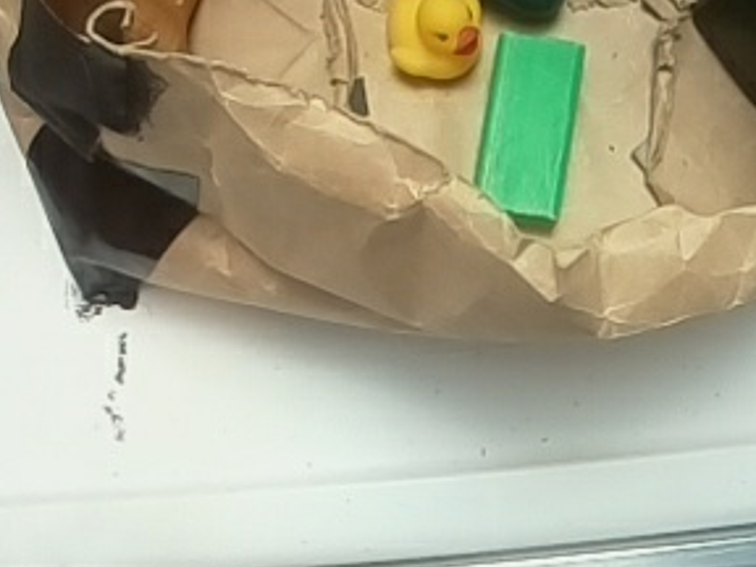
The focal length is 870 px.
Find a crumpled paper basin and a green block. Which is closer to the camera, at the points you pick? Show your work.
Crumpled paper basin: pixel (389, 237), depth: about 18.9 cm
Green block: pixel (531, 124), depth: about 28.6 cm
Compare the depths: 18.9 < 28.6
Closer: crumpled paper basin
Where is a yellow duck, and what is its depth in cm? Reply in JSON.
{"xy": [434, 27], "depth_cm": 27.7}
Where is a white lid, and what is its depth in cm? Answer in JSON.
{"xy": [389, 444], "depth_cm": 28.9}
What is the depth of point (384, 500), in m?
0.29
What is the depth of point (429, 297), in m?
0.20
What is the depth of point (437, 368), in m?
0.29
